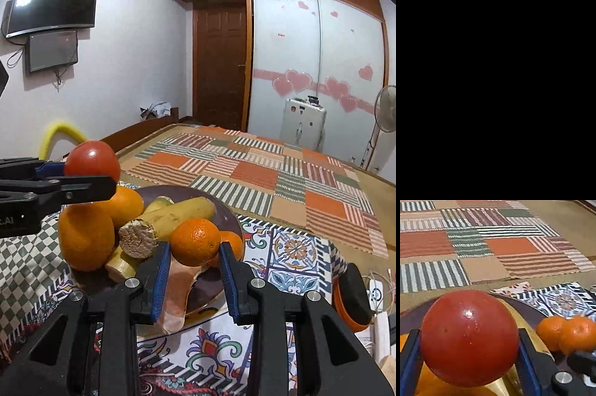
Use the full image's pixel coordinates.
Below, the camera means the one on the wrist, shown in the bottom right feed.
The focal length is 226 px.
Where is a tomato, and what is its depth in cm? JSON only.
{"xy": [469, 338], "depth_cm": 8.8}
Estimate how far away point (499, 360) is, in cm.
9.0
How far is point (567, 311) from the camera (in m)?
0.287
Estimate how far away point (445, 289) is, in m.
0.583
